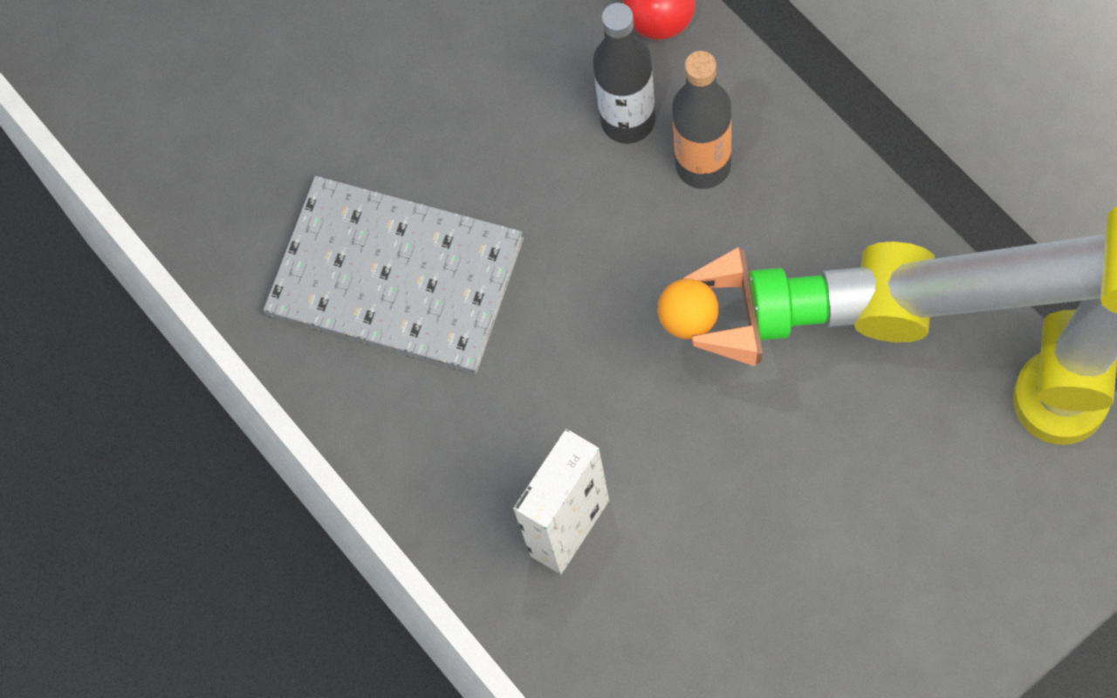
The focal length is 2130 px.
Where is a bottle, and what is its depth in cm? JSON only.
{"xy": [702, 125], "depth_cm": 214.9}
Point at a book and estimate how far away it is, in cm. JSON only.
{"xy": [394, 275], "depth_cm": 226.2}
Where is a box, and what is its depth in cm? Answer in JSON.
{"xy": [563, 502], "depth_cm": 199.1}
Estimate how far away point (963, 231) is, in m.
3.076
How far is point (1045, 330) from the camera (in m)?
2.065
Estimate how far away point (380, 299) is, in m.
2.254
